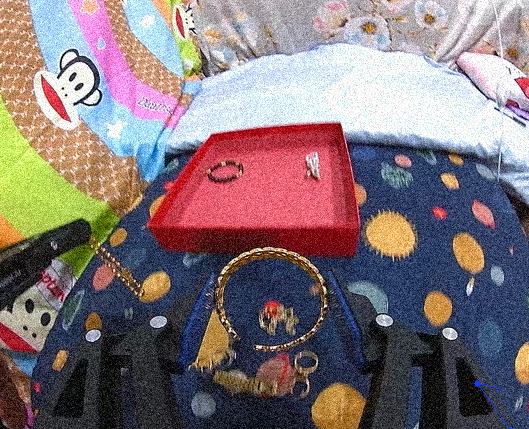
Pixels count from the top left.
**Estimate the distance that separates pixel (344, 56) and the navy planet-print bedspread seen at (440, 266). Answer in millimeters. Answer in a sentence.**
Pixel (344, 56) and the navy planet-print bedspread seen at (440, 266) are 971 mm apart.

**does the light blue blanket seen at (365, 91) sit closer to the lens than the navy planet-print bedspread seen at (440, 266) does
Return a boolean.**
false

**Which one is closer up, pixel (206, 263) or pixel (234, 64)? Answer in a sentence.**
The nearer to the camera, of pixel (206, 263) and pixel (234, 64), is pixel (206, 263).

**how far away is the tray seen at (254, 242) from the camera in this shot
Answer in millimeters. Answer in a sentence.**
Seen from the camera, the tray seen at (254, 242) lies at a depth of 242 mm.

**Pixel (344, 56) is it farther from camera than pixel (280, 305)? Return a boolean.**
true

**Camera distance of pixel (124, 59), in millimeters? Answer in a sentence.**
The estimated depth of pixel (124, 59) from the camera is 491 mm.

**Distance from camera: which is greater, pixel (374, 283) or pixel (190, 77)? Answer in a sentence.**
Between pixel (374, 283) and pixel (190, 77), the more distant from the lens is pixel (190, 77).

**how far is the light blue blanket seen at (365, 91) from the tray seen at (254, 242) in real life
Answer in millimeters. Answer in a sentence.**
The distance separating the tray seen at (254, 242) and the light blue blanket seen at (365, 91) is roughly 522 mm.

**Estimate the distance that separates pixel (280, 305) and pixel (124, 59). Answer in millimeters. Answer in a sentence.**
The distance from pixel (280, 305) to pixel (124, 59) is 752 mm.

